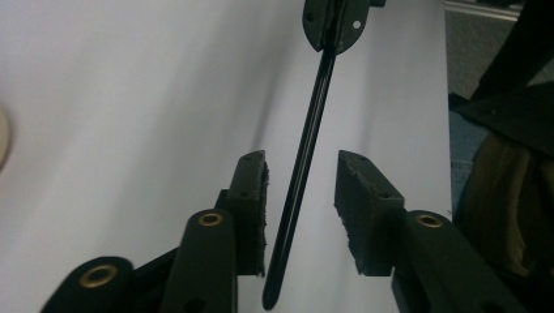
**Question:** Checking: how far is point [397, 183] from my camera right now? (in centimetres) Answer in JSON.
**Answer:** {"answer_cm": 19.7}

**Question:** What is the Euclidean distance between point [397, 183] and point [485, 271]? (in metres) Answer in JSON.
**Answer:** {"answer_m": 0.147}

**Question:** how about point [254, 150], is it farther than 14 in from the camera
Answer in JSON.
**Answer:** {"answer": false}

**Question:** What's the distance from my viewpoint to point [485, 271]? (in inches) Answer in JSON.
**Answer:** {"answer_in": 2.2}

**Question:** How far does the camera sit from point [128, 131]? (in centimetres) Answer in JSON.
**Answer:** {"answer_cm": 21.0}

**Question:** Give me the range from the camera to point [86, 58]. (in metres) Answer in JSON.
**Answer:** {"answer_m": 0.235}

